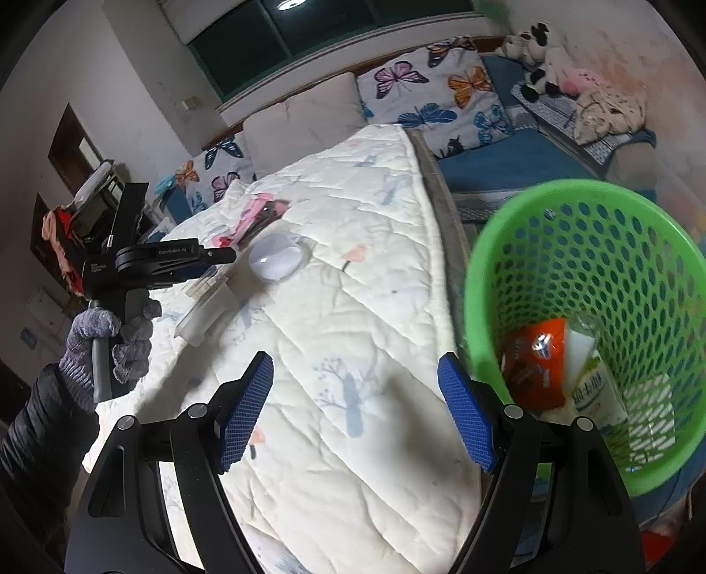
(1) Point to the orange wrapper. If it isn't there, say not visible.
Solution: (536, 362)
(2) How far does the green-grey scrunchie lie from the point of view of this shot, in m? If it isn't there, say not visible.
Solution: not visible
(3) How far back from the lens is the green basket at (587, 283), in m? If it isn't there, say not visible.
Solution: Somewhere near 0.252 m.
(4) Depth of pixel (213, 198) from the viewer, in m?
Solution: Close to 1.226 m.
